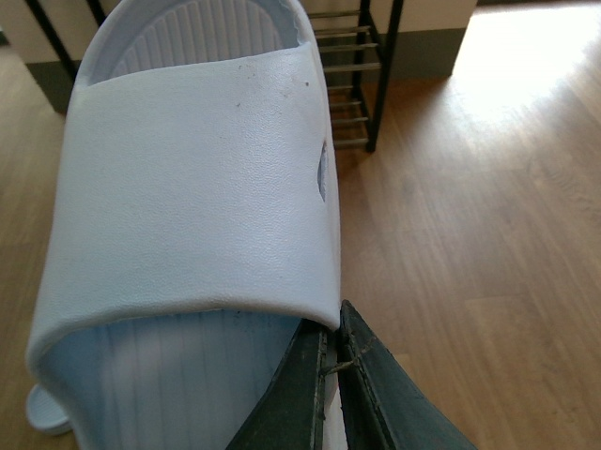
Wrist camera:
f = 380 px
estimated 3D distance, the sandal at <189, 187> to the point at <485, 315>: 568mm
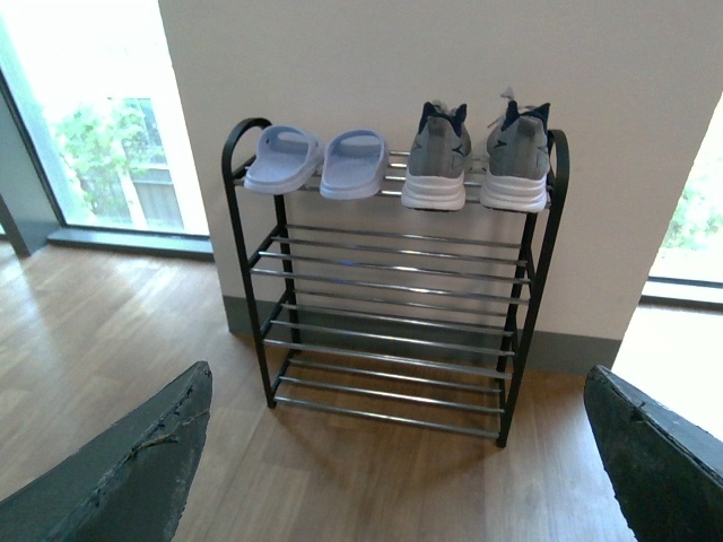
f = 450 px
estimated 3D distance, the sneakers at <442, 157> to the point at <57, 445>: 993mm
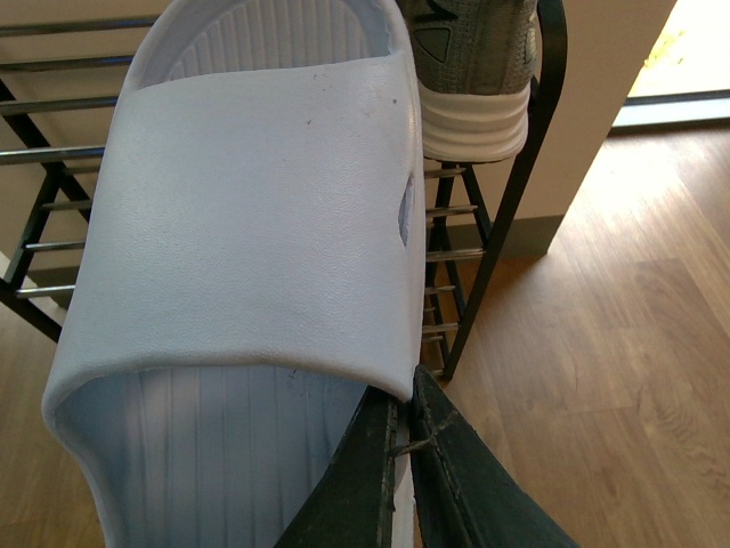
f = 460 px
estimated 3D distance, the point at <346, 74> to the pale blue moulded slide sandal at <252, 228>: 45mm
